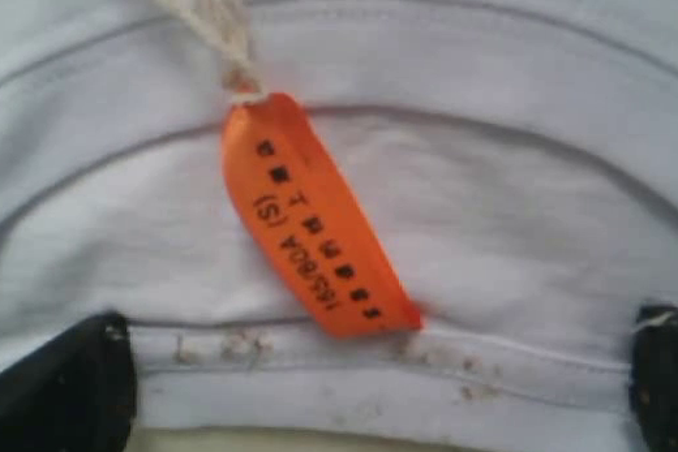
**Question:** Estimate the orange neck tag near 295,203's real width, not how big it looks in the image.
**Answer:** 1.7 centimetres.

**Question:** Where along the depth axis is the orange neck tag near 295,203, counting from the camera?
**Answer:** 9.6 centimetres.

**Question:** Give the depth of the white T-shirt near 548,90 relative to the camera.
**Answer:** 10.1 centimetres.

